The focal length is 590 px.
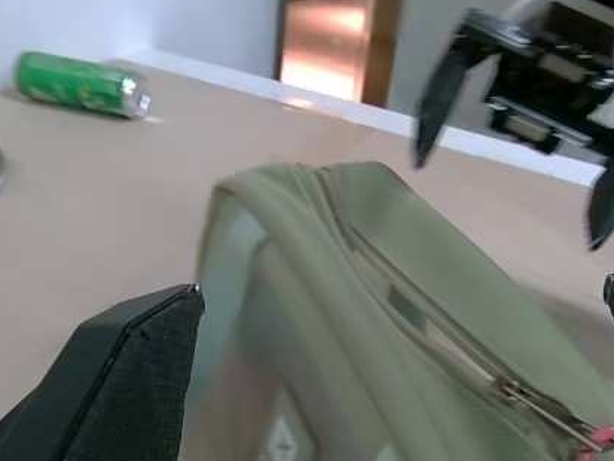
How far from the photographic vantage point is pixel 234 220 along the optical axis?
244 millimetres

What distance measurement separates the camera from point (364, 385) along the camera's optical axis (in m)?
0.18

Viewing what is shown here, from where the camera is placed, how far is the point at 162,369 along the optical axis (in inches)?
3.33

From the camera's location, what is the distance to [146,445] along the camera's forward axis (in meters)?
0.08

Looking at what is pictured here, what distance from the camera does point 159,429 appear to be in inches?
3.19

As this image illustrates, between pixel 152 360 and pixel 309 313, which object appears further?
pixel 309 313

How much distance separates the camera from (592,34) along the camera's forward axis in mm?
256

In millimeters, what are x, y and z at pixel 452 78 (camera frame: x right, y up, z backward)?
(71, 74, -287)

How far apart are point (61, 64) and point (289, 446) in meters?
0.60

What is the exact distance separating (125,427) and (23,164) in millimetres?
554

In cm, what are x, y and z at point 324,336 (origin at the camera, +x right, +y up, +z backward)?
(0.6, -3.6, -19.8)

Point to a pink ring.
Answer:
[610, 452]

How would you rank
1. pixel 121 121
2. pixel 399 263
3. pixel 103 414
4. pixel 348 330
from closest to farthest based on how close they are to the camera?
pixel 103 414 < pixel 348 330 < pixel 399 263 < pixel 121 121

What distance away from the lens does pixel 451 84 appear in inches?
11.34

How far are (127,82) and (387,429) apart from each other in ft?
1.95

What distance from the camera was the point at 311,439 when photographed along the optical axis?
0.19m

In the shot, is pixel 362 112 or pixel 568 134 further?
pixel 362 112

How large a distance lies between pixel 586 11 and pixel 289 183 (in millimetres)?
148
